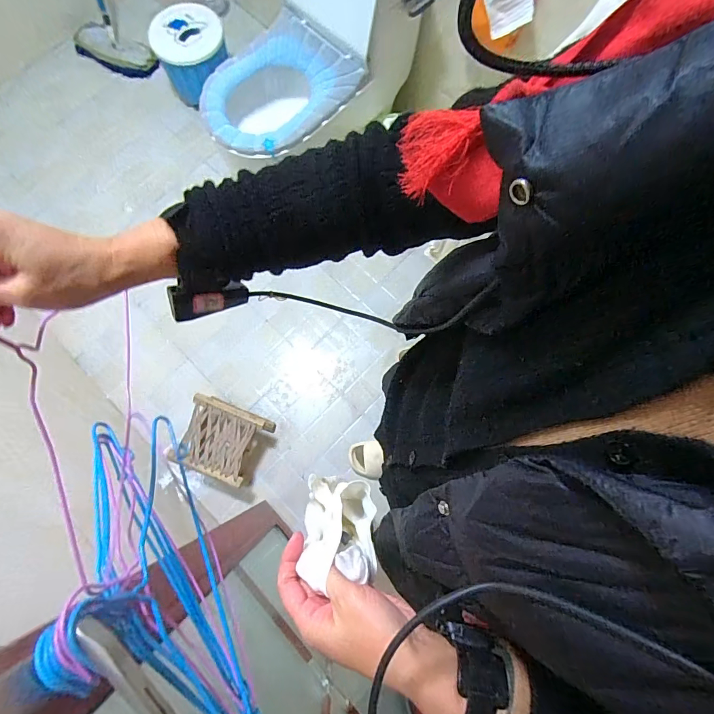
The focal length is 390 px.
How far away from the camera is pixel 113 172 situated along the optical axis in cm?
163.5

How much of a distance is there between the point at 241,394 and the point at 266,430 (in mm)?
170

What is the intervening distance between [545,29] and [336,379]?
3.842 ft

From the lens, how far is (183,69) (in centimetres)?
145.1

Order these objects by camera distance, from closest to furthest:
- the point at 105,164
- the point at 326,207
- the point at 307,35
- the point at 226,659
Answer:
the point at 326,207, the point at 226,659, the point at 307,35, the point at 105,164

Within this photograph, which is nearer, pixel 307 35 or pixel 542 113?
pixel 542 113

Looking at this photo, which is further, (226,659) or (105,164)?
(105,164)

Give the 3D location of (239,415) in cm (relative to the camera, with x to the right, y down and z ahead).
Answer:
(-38.3, 19.1, 123.9)

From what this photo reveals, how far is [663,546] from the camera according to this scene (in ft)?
0.441

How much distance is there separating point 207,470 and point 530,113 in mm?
1248

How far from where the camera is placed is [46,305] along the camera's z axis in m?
0.270

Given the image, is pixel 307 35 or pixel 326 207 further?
pixel 307 35

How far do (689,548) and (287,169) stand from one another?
1.066 feet

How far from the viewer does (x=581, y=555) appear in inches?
7.06

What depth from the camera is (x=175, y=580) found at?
0.494m

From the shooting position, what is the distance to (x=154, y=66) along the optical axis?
1606mm

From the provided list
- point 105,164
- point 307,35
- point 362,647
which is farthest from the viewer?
point 105,164

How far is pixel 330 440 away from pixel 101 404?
30.27 inches

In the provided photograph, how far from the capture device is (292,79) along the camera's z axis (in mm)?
1317

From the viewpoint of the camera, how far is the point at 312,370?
1.470m

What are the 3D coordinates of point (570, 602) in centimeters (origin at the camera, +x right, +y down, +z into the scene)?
(10.0, 11.7, 18.5)

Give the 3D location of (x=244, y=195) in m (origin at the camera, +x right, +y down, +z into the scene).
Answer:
(-0.089, -0.126, 0.307)

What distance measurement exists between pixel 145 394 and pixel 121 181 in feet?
3.373
